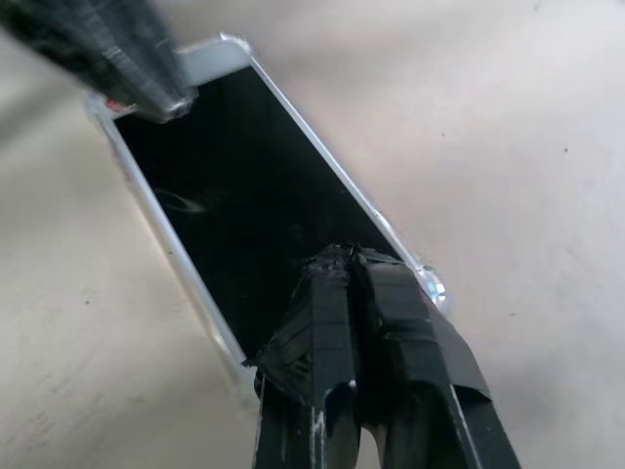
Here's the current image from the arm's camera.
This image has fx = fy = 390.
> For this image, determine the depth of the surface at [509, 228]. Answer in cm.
11.4
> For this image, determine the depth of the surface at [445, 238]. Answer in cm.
11.3
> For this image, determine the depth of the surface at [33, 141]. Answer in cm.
12.1
